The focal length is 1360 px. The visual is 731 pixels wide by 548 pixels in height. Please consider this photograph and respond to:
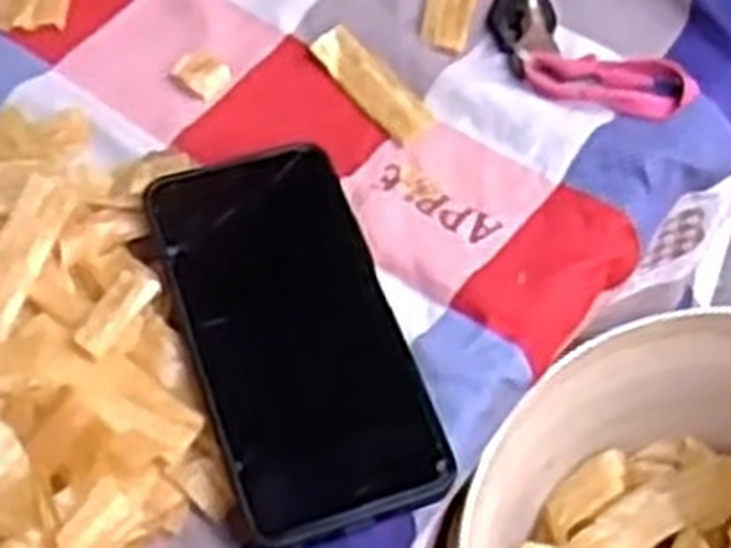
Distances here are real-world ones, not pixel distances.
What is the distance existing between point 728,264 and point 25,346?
55.1cm

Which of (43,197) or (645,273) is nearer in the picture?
(43,197)

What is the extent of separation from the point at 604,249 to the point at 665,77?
8.2 cm

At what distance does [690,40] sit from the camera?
58.6cm

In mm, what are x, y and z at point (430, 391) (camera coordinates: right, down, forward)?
(25, 43, 512)

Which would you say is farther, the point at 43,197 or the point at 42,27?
the point at 42,27

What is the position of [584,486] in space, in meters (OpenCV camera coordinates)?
(0.115, 0.111, 0.717)

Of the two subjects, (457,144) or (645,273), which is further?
(645,273)

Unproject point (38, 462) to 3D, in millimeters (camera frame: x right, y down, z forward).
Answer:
(-112, 65, 495)

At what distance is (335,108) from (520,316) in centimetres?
13.0

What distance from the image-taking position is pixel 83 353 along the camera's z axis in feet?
1.68

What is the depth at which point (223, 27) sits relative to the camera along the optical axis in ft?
2.03

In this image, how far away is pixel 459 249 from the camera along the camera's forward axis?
0.55 m

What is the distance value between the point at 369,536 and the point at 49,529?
10.9 centimetres

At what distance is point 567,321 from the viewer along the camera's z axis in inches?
21.32

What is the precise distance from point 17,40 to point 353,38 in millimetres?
153

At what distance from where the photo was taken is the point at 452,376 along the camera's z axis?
1.702 ft

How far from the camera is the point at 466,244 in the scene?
0.55m

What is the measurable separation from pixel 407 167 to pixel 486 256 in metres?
0.06

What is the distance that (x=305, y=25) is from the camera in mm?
613

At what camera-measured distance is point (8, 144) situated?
59.0cm
